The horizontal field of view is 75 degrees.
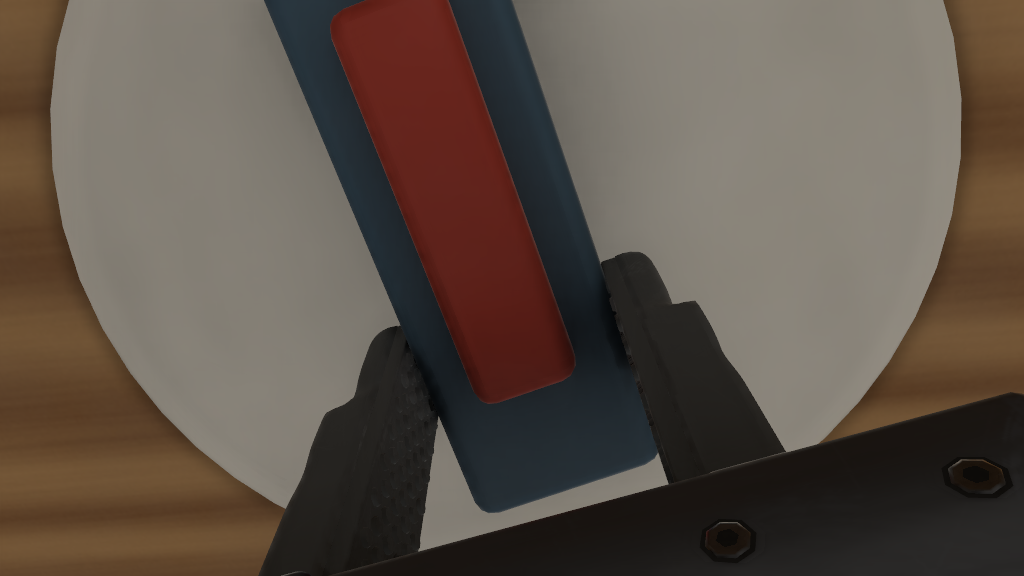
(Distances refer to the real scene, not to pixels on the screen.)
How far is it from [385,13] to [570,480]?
10.2cm

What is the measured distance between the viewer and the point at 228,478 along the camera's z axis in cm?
26.4

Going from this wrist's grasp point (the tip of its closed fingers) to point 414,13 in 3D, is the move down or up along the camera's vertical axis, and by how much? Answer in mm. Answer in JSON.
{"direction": "up", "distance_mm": 57}

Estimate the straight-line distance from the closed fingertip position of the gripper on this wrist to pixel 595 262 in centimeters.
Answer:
2.8

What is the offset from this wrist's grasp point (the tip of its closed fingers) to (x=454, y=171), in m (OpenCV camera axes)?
(-0.012, -0.030, -0.034)

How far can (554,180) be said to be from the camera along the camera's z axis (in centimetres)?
13.3

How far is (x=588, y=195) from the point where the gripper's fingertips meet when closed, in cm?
5.9

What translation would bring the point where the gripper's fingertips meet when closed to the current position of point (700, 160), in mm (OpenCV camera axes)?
(53, -46, 38)

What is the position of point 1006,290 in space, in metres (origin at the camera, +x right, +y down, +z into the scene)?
(0.172, 0.001, 0.232)

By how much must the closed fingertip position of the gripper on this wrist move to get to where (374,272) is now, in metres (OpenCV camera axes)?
(-0.044, -0.014, 0.051)

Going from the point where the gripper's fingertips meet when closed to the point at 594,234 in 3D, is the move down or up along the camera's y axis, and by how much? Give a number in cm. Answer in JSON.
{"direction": "up", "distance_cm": 2.5}

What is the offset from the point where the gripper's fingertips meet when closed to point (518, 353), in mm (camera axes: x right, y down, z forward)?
(0, 4, -25)

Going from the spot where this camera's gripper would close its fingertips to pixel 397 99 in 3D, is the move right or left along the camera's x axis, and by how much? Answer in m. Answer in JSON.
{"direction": "left", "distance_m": 0.022}

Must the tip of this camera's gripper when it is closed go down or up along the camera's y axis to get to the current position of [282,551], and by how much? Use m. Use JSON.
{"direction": "down", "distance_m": 0.029}

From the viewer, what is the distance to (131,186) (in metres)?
0.197

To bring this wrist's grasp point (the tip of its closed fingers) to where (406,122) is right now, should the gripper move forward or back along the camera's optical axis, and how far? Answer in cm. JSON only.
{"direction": "back", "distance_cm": 3.6}

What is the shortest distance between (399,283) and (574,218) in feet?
0.125

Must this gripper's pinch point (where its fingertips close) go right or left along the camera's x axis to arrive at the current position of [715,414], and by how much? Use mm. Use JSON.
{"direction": "right", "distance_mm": 26}

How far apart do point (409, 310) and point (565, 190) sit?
0.040 metres

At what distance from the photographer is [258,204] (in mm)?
199
